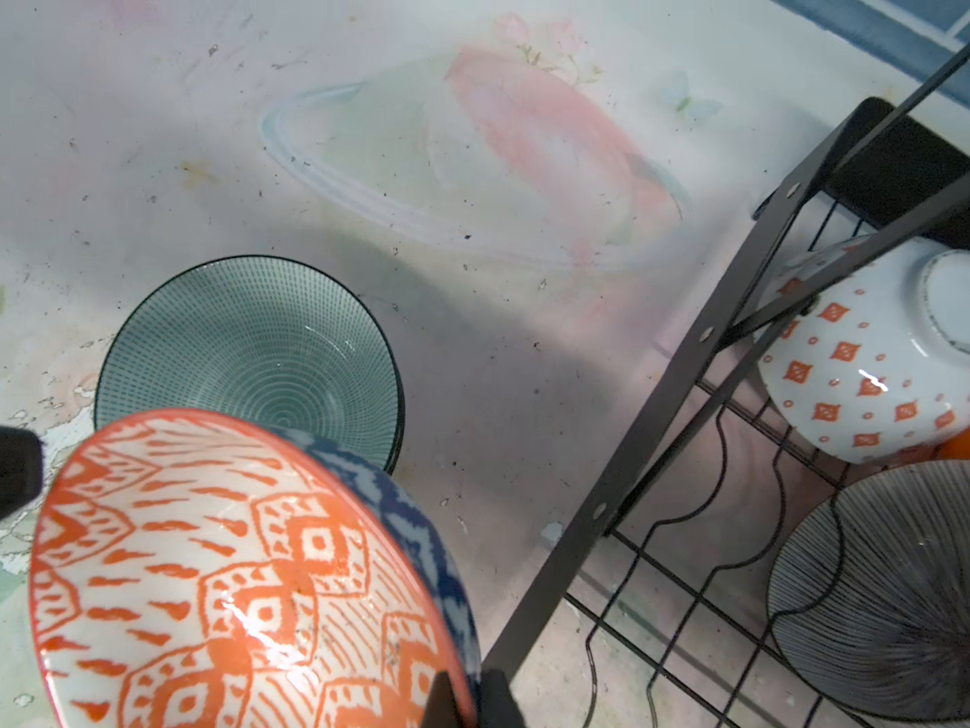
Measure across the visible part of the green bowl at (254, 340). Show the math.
Physical size ≈ 10.9 cm
Opposite edges: (119, 332), (398, 374)
Size in pixels = √((398 − 119)² + (374 − 332)²) = 282 px
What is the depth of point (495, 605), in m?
0.24
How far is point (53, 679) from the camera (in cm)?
11.7
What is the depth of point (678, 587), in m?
0.25
